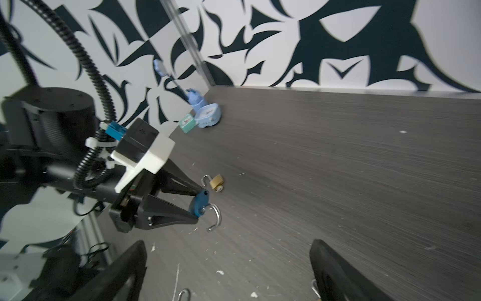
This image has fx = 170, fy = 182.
how far left or right do the fingers have to go to be in line with the blue padlock at x=199, y=205
Tell me briefly. Roughly 4.1 cm to the left.
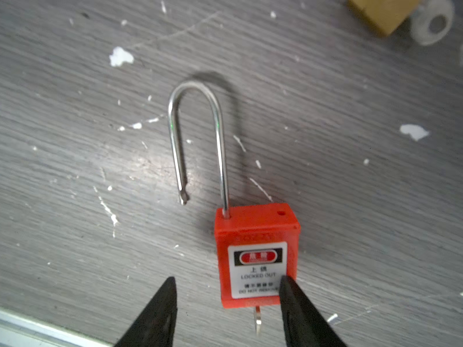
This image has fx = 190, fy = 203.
how far left or right do the fingers have to go to be in line with the thin silver key at x=257, y=319
Tell me briefly. Roughly 1.8 cm to the right.
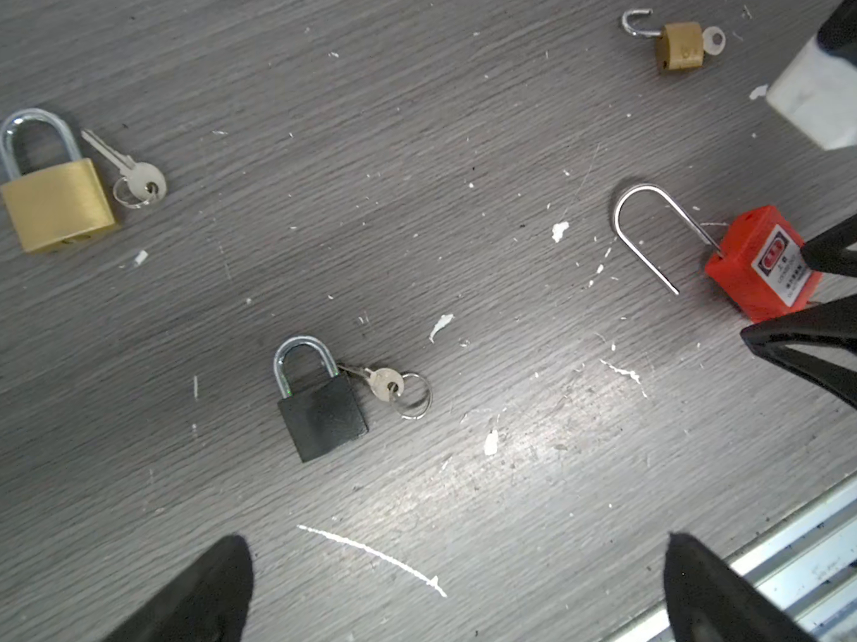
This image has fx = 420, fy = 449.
how far left or right do the fingers have to go to be in line with the red padlock at x=763, y=263
Tell me briefly. Roughly 15.6 cm to the right.
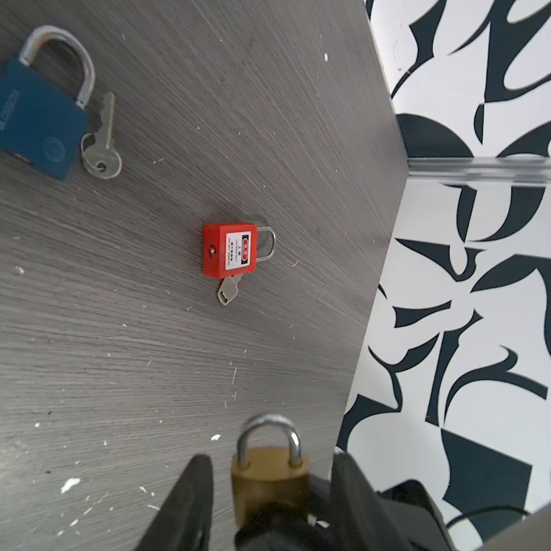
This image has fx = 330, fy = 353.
how far left or right do the fingers have to go to be in line with the small brass padlock at x=269, y=478
Tell me briefly. Roughly 0.1 cm to the right.
